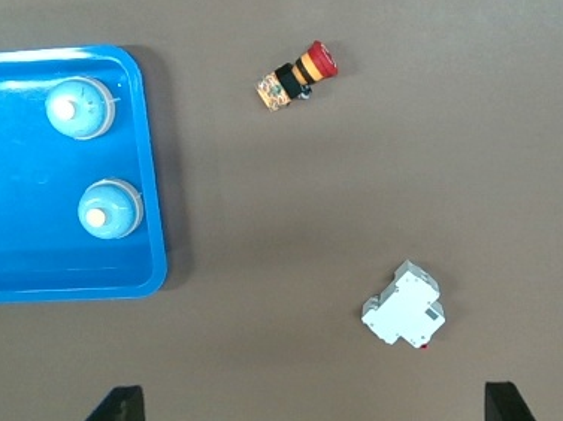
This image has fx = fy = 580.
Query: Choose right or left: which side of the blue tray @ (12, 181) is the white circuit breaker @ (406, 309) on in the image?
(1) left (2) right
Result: 2
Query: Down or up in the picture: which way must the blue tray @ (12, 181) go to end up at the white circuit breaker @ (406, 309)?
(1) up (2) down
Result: 2
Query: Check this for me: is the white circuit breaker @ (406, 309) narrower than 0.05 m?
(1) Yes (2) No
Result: 2
